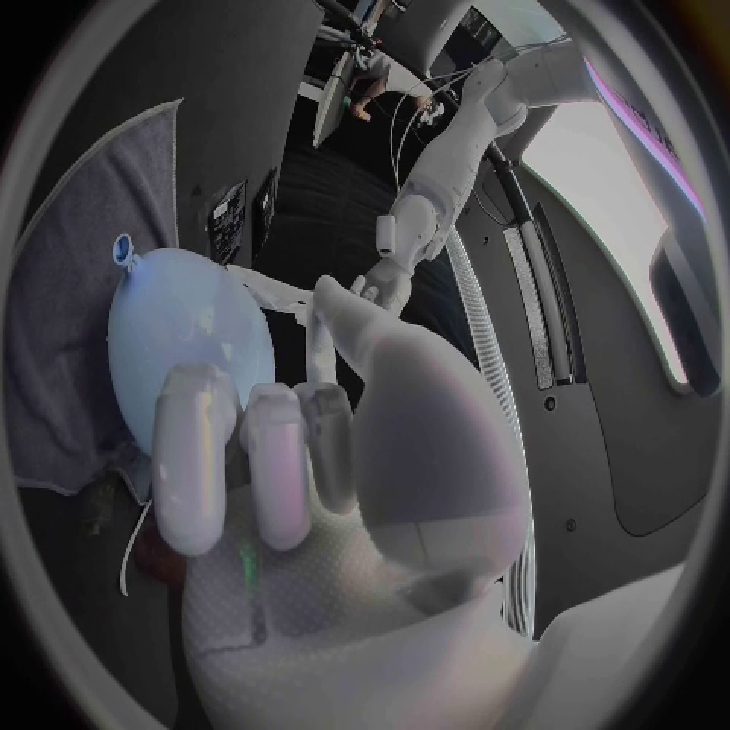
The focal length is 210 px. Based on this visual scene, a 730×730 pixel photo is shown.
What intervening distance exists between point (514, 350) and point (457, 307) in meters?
0.654

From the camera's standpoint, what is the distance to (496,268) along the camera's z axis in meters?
1.599

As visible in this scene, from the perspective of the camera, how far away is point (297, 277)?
102.0 centimetres

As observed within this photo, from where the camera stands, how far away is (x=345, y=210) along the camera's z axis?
4.898 feet

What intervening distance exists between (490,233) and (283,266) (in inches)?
78.82

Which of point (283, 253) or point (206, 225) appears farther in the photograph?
point (283, 253)

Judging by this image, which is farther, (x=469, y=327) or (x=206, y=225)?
(x=469, y=327)

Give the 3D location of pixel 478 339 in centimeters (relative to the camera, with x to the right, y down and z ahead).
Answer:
(109.7, -17.9, 168.4)

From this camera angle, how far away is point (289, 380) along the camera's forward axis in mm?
782

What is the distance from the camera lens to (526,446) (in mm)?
1093

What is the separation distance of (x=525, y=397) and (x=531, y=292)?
1.140 meters

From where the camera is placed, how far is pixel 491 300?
161.2 centimetres

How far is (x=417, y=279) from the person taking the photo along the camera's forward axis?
1611mm

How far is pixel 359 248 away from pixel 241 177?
1175 millimetres

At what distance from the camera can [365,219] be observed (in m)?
1.582

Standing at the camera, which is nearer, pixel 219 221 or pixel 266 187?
pixel 219 221

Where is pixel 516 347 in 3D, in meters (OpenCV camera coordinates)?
(1.239, -0.106, 1.325)

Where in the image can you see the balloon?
(183,326)
